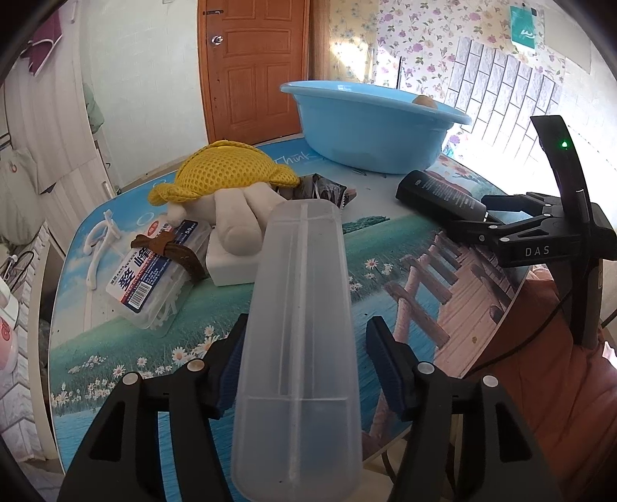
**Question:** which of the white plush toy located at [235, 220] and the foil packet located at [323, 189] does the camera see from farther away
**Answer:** foil packet

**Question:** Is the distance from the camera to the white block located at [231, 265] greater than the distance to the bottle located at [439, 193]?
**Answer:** no

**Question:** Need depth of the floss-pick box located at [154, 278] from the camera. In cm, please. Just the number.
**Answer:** 11.4

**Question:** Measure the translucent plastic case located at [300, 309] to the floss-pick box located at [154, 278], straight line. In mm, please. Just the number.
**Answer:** 94

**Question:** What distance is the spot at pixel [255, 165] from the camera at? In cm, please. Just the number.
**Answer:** 14.3

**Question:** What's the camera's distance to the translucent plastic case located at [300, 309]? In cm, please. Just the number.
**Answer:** 7.6

